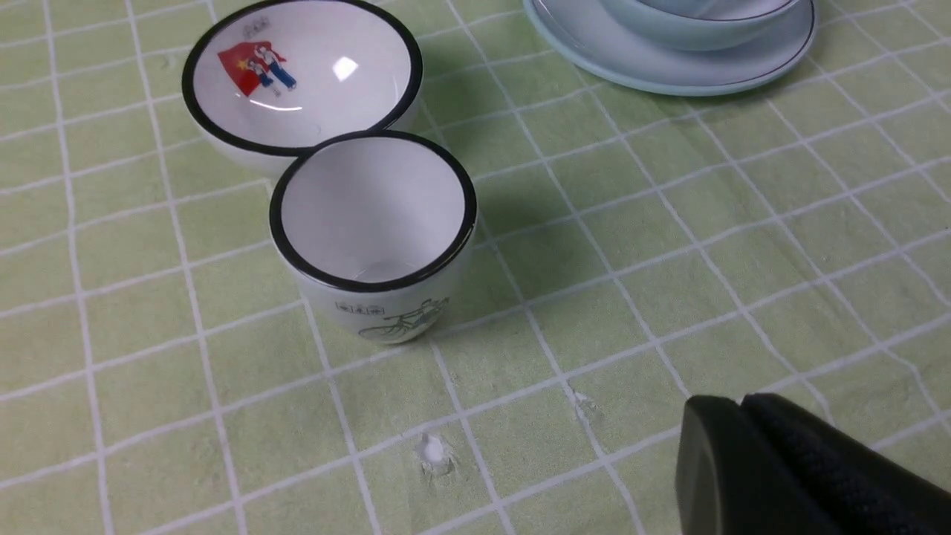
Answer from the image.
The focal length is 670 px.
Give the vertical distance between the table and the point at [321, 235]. 5.5 centimetres
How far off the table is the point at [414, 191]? 5.6 centimetres
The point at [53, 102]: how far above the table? 0.0 centimetres
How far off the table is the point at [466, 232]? 7.7 centimetres
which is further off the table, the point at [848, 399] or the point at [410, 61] the point at [410, 61]
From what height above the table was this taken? 27.5 centimetres
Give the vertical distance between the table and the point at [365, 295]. 7.3 centimetres
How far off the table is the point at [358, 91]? 1.9 centimetres
